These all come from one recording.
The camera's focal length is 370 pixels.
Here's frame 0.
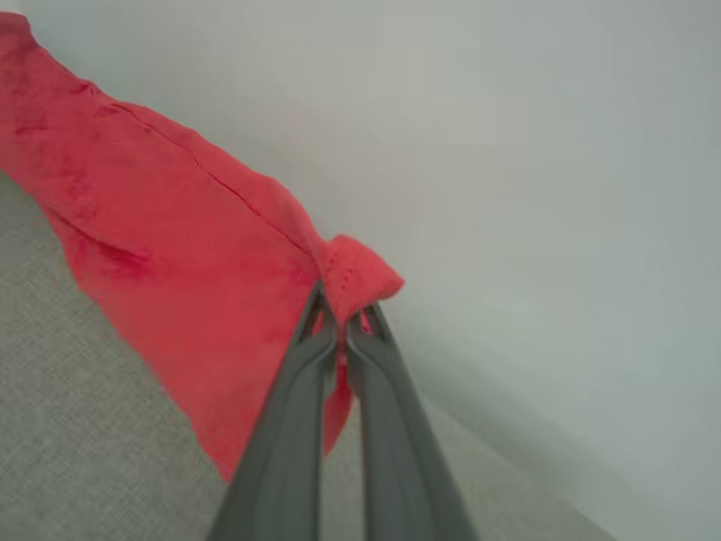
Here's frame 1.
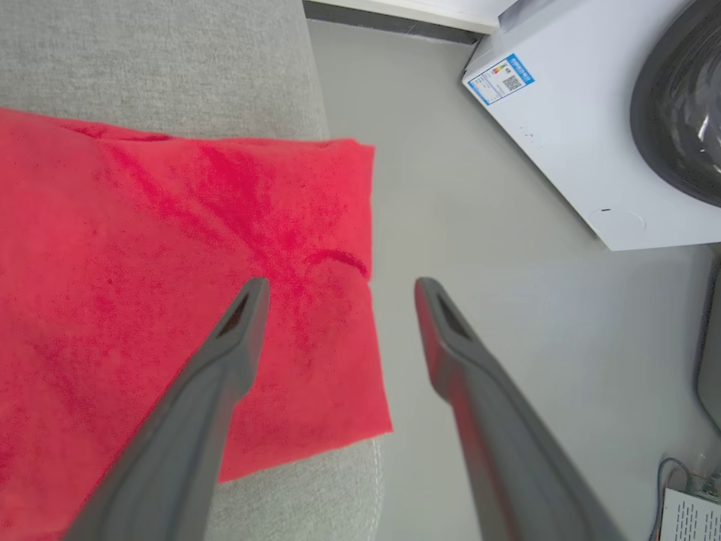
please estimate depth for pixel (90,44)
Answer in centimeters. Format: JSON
{"value_cm": 14.0}
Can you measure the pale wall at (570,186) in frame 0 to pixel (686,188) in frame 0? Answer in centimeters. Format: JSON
{"value_cm": 6.2}
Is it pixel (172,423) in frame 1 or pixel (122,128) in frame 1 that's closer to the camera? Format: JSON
{"value": "pixel (172,423) in frame 1"}
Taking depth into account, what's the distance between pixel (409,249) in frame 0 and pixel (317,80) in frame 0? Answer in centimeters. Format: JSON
{"value_cm": 16.1}
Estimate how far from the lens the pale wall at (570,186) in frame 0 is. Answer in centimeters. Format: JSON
{"value_cm": 25.3}
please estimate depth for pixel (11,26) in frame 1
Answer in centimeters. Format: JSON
{"value_cm": 12.4}
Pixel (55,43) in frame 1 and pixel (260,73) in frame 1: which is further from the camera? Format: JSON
{"value": "pixel (260,73) in frame 1"}
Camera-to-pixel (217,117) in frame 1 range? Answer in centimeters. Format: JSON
{"value_cm": 16.9}
